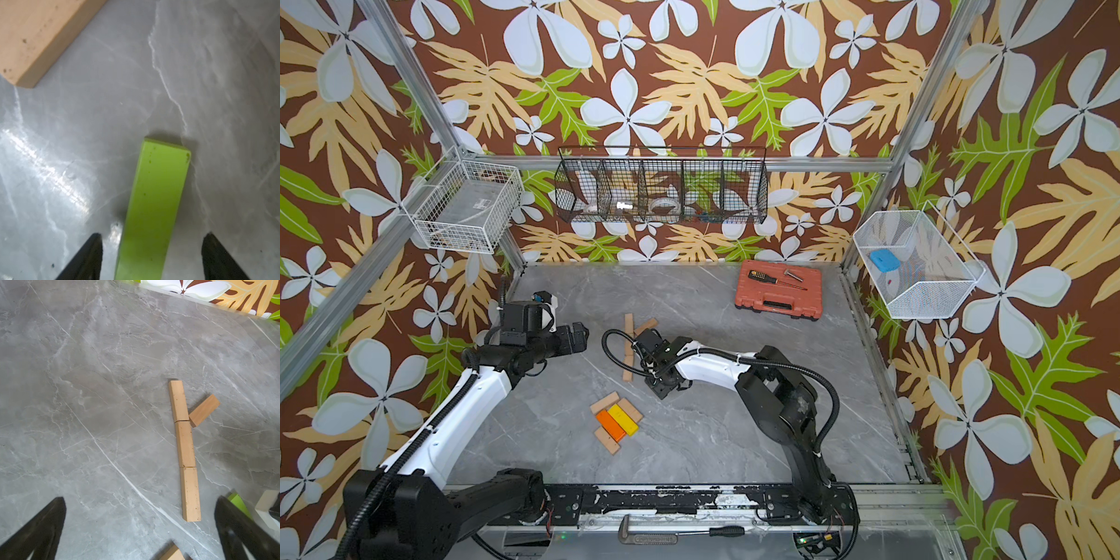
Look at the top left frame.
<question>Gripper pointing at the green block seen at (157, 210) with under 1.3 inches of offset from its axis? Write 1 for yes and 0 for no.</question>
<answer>1</answer>
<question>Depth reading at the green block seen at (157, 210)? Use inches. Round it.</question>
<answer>4 inches</answer>
